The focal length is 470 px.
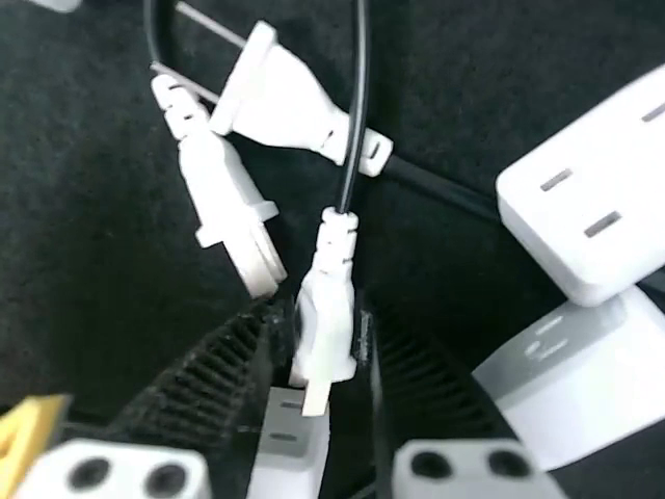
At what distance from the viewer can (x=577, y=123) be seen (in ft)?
0.30

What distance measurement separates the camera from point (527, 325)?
0.411ft

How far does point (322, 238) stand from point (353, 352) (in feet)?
0.11

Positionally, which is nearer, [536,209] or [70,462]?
[70,462]

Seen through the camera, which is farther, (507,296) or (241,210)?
(507,296)

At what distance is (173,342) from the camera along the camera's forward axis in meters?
0.14

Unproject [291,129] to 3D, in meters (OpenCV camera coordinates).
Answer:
(-0.008, -0.024, 0.102)

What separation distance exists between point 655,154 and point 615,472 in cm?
10.4

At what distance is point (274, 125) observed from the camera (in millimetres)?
101

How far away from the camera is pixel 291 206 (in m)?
0.12

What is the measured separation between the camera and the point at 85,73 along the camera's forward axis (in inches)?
4.34

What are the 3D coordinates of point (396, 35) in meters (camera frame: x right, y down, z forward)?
(0.015, -0.045, 0.103)

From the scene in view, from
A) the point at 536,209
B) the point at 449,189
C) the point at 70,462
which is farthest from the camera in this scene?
the point at 449,189

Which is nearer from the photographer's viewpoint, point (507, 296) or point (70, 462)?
point (70, 462)

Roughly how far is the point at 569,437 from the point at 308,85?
9.4cm

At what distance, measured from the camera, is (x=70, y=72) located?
0.362 feet

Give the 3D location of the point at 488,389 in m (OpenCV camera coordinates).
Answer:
(0.039, 0.035, 0.114)

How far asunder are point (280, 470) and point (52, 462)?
0.05m

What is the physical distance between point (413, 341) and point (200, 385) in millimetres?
47

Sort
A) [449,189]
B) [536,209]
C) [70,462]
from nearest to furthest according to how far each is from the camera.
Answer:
1. [70,462]
2. [536,209]
3. [449,189]

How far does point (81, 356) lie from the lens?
0.14 metres

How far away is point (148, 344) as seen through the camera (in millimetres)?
137

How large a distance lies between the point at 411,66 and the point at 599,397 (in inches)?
3.16
